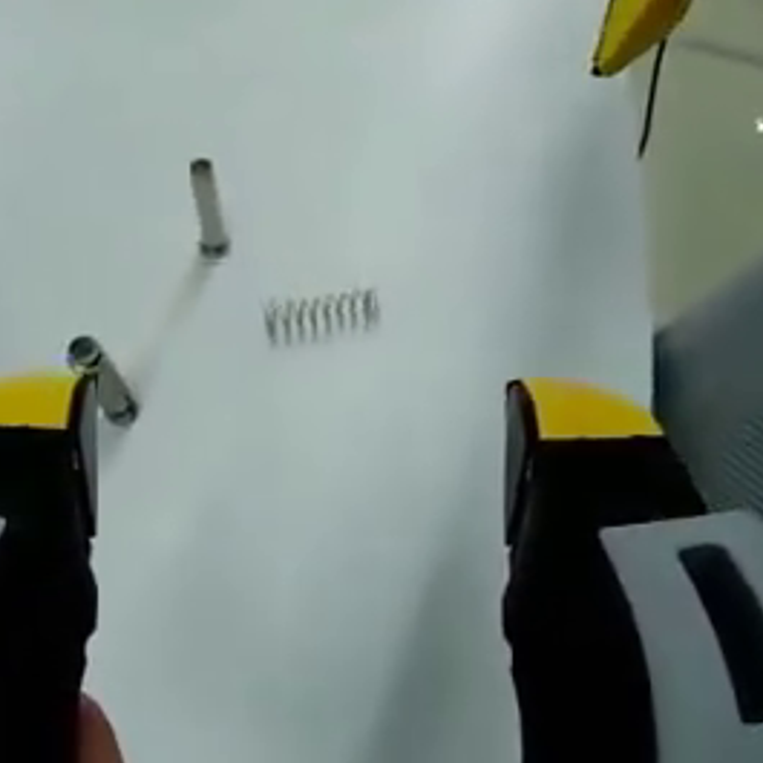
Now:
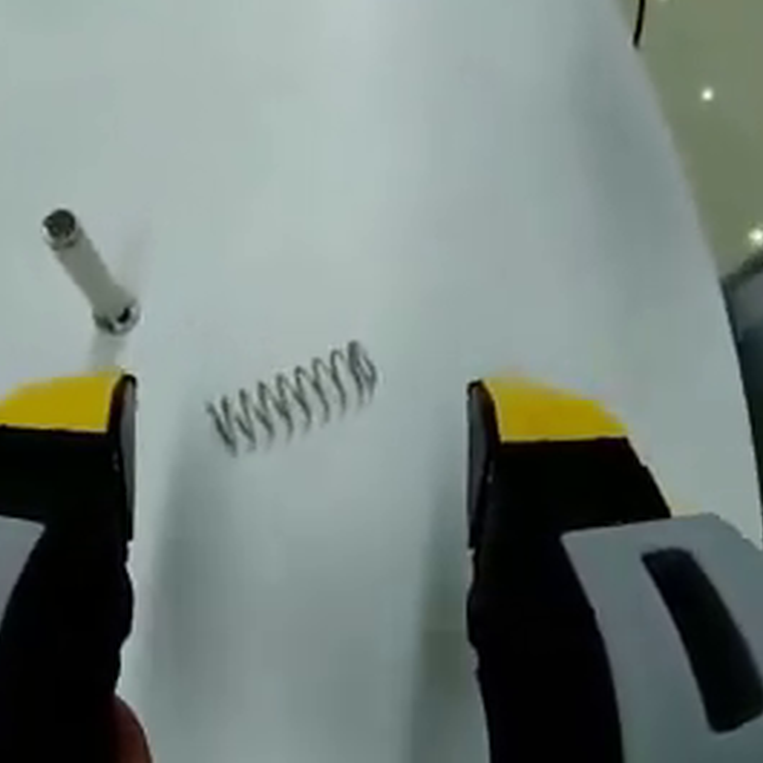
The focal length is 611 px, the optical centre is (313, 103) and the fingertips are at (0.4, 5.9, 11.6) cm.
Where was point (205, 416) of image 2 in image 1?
[261, 313]
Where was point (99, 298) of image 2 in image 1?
[208, 229]
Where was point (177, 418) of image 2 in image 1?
[241, 314]
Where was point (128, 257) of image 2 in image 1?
[232, 209]
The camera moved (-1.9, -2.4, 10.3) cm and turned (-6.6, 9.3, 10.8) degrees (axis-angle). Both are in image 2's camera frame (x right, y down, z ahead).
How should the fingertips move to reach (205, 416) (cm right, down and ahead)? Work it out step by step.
Match in image 1: (261, 313)
Lens distortion: too large to triangulate
Depth by eye ~ 17.4 cm
Right of the camera ~ -3.4 cm
Down from the camera ~ 9.9 cm
From the fingertips = (right, down, depth) - fingertips = (-3.4, 9.9, 17.4) - (0.4, 5.9, 11.6) = (-3.8, 4.0, 5.8) cm
Between the fingers? no
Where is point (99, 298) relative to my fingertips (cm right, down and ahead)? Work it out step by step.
Match in image 1: (208, 229)
Lens distortion: too large to triangulate
Depth by eye ~ 18.2 cm
Right of the camera ~ -6.9 cm
Down from the camera ~ 6.3 cm
From the fingertips = (right, down, depth) - fingertips = (-6.9, 6.3, 18.2) - (0.4, 5.9, 11.6) = (-7.3, 0.4, 6.6) cm
Between the fingers? no
